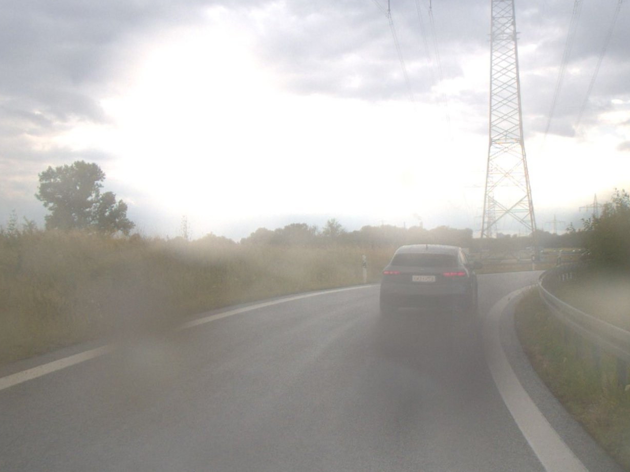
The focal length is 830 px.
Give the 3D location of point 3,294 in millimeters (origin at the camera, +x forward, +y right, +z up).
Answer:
(17932, -6569, -1177)

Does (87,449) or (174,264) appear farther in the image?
(174,264)

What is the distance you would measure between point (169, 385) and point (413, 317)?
21.4ft

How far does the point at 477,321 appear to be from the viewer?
46.2 ft

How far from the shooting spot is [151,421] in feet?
23.0

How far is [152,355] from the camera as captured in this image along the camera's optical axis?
1088cm

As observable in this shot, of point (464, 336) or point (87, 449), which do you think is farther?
point (464, 336)

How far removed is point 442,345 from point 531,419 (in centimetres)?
687

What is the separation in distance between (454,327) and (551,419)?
677 cm

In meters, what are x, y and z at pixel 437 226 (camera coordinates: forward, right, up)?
(13.98, 2.09, 0.16)

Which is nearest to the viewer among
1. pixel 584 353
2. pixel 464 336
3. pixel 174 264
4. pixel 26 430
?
pixel 26 430

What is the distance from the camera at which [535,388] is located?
29.3 feet

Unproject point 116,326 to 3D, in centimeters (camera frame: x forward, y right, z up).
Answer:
(1472, -346, -151)

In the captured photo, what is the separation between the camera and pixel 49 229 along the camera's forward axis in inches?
1179

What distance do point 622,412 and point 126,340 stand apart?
739 centimetres

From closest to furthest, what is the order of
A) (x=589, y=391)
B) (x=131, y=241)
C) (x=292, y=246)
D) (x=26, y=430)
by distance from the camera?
(x=26, y=430), (x=589, y=391), (x=131, y=241), (x=292, y=246)

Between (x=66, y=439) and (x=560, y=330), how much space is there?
9.35 metres

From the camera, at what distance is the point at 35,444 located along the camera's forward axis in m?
6.16

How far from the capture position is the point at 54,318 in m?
18.3

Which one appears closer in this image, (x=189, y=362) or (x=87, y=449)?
(x=87, y=449)

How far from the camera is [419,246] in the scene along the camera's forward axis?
1436 centimetres

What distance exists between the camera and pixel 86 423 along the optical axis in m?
6.84

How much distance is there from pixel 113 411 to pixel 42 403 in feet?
2.71
